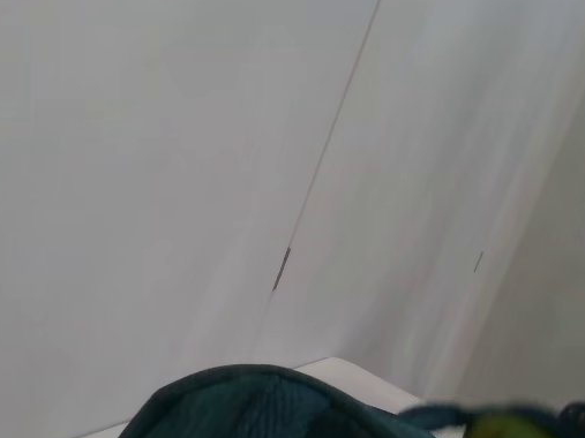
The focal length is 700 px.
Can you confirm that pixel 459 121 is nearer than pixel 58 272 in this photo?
No

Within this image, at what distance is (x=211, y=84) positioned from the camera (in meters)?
0.46

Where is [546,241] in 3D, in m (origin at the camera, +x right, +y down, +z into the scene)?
(0.576, 0.051, 1.600)

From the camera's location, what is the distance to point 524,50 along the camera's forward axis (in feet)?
3.36

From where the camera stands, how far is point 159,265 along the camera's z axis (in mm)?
490

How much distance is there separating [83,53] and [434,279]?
0.84 m

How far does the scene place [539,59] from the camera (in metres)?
1.12

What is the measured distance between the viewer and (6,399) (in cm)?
41.6

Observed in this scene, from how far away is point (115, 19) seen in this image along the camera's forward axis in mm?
374

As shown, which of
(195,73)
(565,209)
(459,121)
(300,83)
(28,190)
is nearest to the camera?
(28,190)

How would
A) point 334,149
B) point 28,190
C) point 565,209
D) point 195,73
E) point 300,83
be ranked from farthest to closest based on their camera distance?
point 565,209
point 334,149
point 300,83
point 195,73
point 28,190

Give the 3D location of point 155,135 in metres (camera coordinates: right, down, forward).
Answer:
(-0.084, -0.051, 0.434)

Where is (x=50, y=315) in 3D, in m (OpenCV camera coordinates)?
(-0.143, 0.057, 0.418)

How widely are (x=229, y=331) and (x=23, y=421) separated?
21.0cm

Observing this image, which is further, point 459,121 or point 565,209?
point 565,209

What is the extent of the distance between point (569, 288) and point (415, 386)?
0.50 meters

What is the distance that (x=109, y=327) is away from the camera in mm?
470

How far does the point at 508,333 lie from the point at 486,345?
59mm

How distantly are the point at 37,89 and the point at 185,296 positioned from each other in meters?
0.23

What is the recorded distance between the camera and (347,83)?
2.023ft

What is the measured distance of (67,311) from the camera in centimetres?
43.0

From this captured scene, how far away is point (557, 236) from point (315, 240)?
3.505ft
